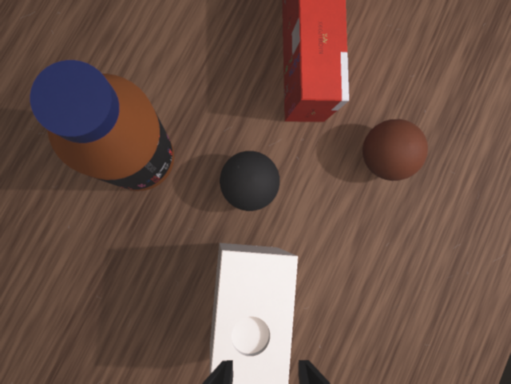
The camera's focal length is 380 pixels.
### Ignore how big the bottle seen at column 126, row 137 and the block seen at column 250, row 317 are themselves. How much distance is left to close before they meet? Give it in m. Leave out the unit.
0.062

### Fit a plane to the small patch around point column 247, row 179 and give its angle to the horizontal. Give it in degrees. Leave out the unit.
11

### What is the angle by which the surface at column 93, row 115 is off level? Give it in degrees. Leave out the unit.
0

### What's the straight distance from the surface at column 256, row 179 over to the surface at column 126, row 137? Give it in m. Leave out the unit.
0.099

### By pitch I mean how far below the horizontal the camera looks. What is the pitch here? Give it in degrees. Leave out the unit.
82

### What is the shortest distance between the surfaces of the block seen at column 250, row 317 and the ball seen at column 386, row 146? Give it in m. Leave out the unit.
0.088

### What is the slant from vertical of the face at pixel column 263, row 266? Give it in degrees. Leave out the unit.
90

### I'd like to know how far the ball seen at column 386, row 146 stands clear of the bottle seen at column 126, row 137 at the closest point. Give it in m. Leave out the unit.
0.140

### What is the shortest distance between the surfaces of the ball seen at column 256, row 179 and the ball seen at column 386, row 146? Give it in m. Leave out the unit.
0.066

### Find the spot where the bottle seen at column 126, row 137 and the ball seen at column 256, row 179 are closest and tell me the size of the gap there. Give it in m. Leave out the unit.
0.036

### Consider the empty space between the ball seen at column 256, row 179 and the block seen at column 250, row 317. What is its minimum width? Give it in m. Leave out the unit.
0.025

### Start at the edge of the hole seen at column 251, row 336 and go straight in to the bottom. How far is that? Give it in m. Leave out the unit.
0.005

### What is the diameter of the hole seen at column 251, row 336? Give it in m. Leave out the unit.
0.022

